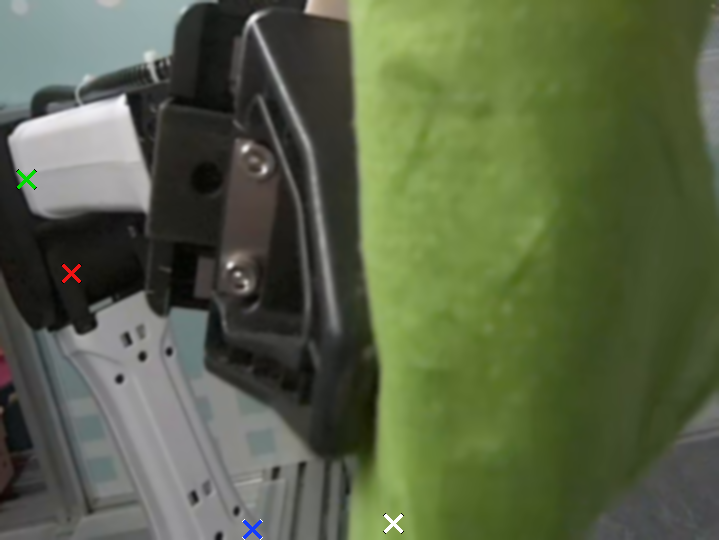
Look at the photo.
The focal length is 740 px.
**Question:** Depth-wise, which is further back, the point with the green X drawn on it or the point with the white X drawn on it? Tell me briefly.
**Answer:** The point with the green X drawn on it, by depth.

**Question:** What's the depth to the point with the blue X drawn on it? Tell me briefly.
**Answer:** I'd estimate 52.7 cm.

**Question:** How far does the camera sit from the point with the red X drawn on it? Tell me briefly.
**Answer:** Depth: 46.1 cm.

